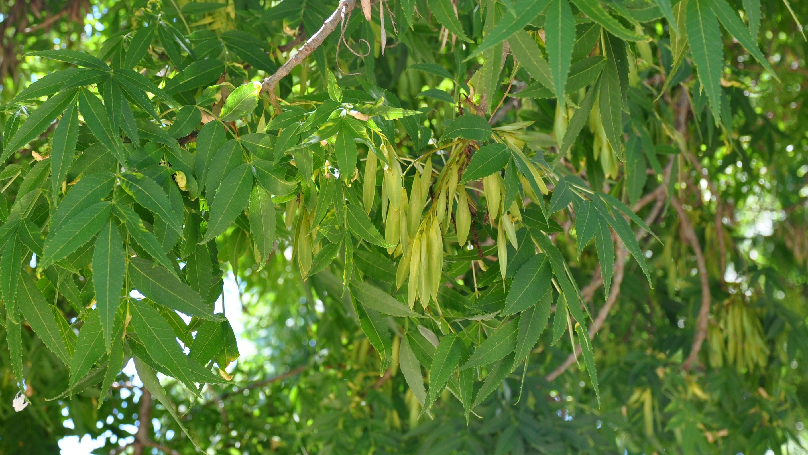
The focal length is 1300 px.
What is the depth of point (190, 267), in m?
0.738
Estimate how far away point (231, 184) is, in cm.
70.5
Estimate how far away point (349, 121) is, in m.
0.703
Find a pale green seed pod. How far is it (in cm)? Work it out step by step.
Location: (414, 272)
Edges: (410, 307), (416, 238)
Apparent size = sqrt((416 - 410)^2 + (307 - 238)^2) = 69 px
Actual size ≈ 3.9 cm
Depth = focal length * actual size / apparent size = 1300 * 3.9 / 69 = 73.5 cm
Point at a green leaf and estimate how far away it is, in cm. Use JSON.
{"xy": [705, 46], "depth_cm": 62.6}
